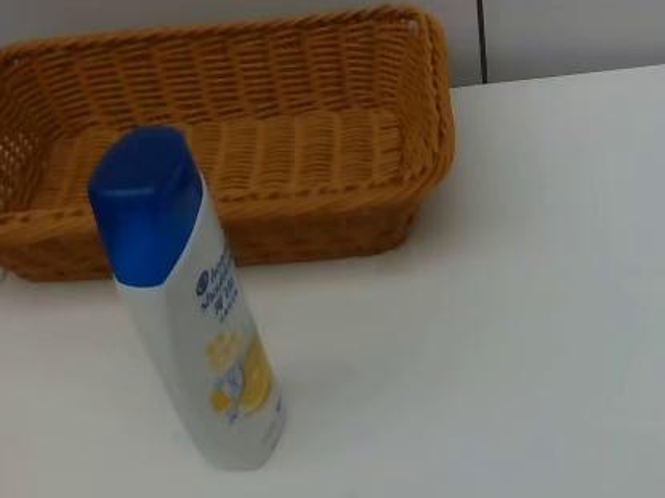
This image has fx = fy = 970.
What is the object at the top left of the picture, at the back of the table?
A woven basket
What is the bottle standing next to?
A brown woven basket
Let's figure out how wide the object at <193, 317> is. Use a full sentence.
The object at <193, 317> is roughly 48 mm across.
Who's farther from the camera here, the object at <193, 317> or the orange basket at <209, 125>? Use a full sentence.
As for the object at <193, 317> and the orange basket at <209, 125>, the farther away is the orange basket.
distance from the object at <193, 317> to the orange basket at <209, 125>? Use a full sentence.
Measured in 3D, the distance from the object at <193, 317> to the orange basket at <209, 125> is 333 mm.
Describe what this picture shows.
A white shampoo bottle with a blue cap stands on a white surface in front of an empty brown woven basket.
